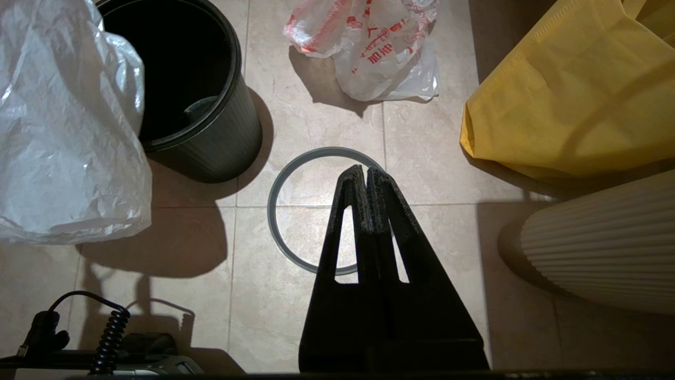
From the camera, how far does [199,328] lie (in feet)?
2.09

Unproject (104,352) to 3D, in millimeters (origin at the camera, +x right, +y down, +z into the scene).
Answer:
(-270, 186, 388)

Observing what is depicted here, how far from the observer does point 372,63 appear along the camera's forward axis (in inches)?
22.62

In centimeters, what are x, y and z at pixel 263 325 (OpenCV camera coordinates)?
(-14.0, 25.3, 63.7)

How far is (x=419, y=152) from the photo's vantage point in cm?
70.8

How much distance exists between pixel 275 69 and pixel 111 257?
0.52m

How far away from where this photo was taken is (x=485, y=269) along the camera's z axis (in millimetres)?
657

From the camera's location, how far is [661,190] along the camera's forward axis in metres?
0.34

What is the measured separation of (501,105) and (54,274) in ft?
2.96

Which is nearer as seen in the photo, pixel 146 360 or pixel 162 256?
pixel 146 360

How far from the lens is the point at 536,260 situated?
0.55m

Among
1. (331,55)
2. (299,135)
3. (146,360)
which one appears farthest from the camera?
(299,135)

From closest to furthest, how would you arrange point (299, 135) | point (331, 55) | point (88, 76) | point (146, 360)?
point (88, 76) → point (146, 360) → point (331, 55) → point (299, 135)

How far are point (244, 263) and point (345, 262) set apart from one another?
19.8cm

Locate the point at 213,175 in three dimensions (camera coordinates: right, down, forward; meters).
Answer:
(-0.237, -0.031, 0.641)

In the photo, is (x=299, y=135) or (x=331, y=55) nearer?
(x=331, y=55)

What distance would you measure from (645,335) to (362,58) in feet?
2.40

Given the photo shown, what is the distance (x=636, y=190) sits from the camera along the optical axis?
37.7 cm

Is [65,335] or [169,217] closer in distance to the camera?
[65,335]

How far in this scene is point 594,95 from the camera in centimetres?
43.1

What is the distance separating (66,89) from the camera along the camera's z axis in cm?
32.1

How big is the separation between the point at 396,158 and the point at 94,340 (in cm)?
68.3

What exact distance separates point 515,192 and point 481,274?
0.596 feet
